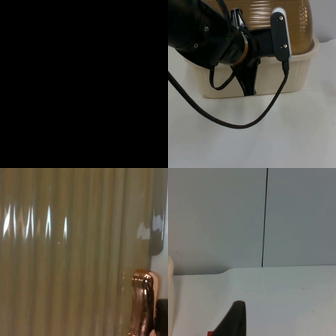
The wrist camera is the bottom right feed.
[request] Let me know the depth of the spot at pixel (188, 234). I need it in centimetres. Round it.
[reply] approximately 63 centimetres
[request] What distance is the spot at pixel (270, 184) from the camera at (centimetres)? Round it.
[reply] approximately 55 centimetres
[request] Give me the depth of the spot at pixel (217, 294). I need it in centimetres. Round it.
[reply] approximately 66 centimetres
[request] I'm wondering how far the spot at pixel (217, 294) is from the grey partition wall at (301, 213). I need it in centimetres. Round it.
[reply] approximately 35 centimetres
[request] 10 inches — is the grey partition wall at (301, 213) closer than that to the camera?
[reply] no
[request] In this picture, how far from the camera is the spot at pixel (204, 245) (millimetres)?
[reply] approximately 664 millimetres
